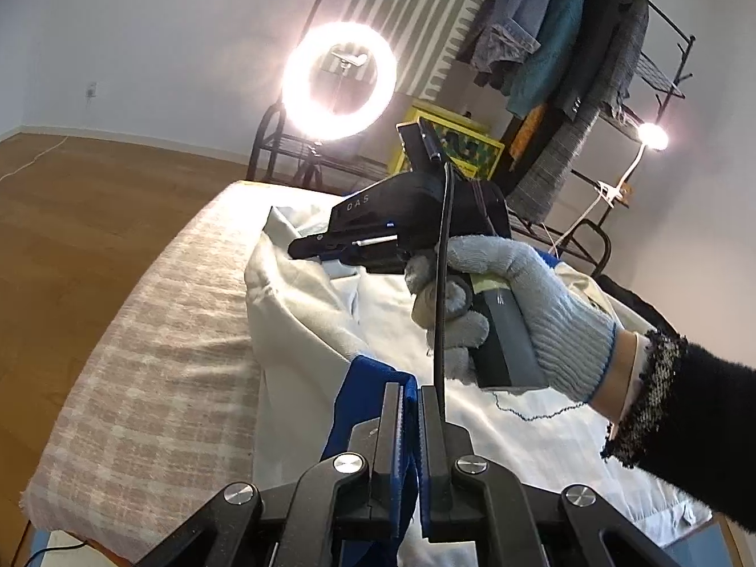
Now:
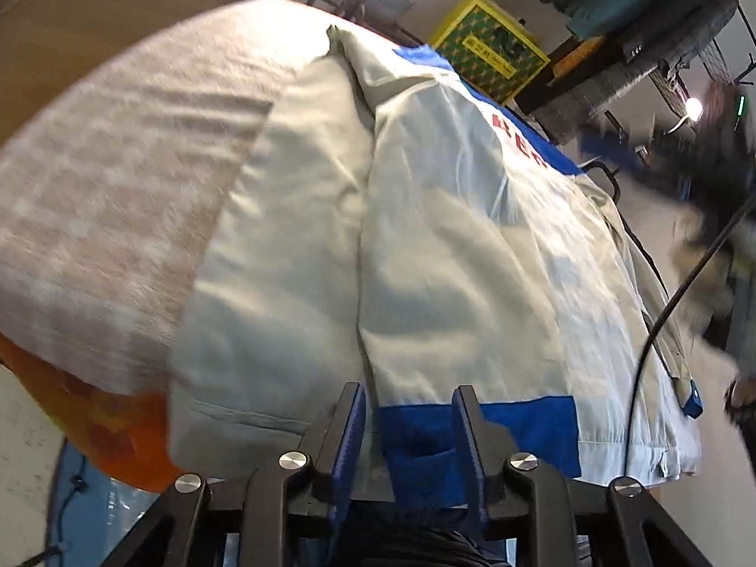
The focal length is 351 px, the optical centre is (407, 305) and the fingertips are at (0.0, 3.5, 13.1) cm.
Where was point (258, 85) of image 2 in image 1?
[246, 321]
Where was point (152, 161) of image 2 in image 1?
[188, 424]
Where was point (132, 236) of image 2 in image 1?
[199, 491]
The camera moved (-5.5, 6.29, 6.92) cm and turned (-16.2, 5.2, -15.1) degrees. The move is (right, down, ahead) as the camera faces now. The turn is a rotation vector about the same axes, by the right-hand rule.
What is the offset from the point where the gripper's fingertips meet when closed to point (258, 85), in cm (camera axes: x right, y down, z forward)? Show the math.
Same point in image 1: (246, 321)
Lens distortion: too large to triangulate
Depth ~ 22.6 cm
Right of the camera ~ -12.1 cm
Down from the camera ~ -18.0 cm
Offset = (right, down, depth) - fingertips = (-12.1, -18.0, 22.6) - (0.0, 3.5, 13.1) = (-12.1, -21.5, 9.5) cm
Between the fingers? no
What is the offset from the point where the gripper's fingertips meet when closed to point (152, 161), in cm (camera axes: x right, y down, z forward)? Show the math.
Same point in image 1: (188, 424)
Lens distortion: too large to triangulate
Depth ~ 14.7 cm
Right of the camera ~ -14.4 cm
Down from the camera ~ -8.2 cm
Offset = (right, down, depth) - fingertips = (-14.4, -8.2, 14.7) - (0.0, 3.5, 13.1) = (-14.4, -11.7, 1.6) cm
Between the fingers? no
